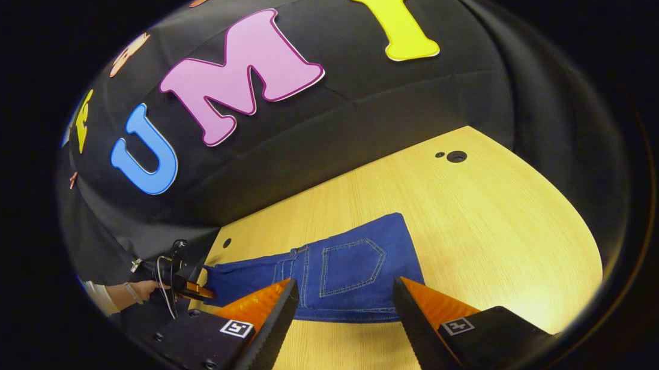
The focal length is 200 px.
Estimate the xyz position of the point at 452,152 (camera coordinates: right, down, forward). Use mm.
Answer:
(320, -105, 424)

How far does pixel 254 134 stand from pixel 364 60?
33.0 cm

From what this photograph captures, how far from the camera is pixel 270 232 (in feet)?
1.77

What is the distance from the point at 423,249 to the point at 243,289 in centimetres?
41.7

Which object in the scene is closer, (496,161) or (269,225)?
(496,161)

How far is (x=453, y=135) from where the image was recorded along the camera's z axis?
18.75 inches

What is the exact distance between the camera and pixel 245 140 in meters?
0.45

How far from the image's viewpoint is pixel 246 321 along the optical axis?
0.236ft

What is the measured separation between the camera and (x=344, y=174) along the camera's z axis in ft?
1.93

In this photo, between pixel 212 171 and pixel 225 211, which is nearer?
pixel 212 171

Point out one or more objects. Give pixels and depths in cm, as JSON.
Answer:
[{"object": "jeans", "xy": [344, 265], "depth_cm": 29.4}]

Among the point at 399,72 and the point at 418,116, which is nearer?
the point at 399,72

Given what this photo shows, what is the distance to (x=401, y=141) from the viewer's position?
0.51 metres

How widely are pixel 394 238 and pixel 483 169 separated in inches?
10.92

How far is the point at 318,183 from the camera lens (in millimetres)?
602

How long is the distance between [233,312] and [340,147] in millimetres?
482

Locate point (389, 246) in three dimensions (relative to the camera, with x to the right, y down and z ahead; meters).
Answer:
(0.096, 0.113, 0.285)

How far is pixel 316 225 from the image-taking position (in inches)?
18.51
